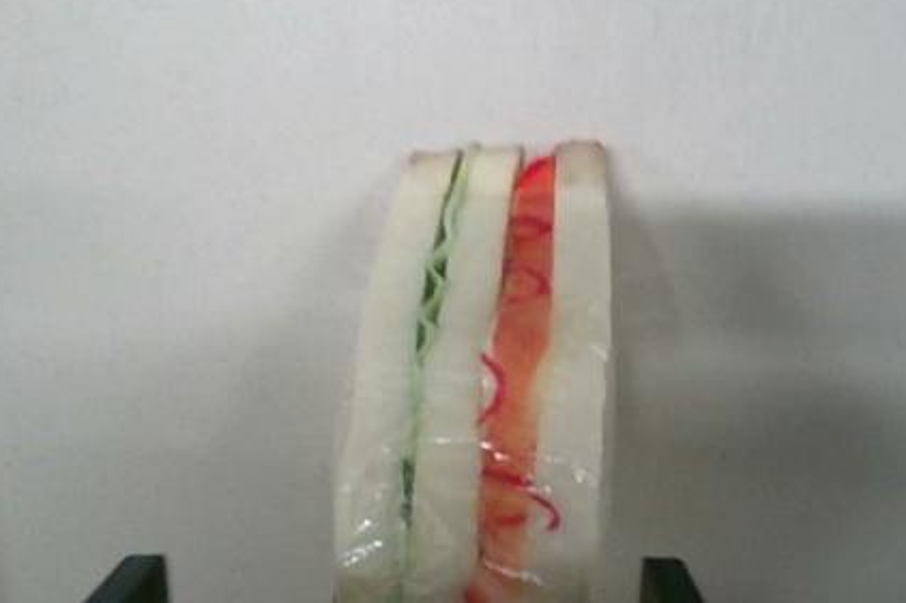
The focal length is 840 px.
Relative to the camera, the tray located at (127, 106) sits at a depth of 21 cm.
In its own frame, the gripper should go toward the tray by 7 cm to the left and 9 cm up.
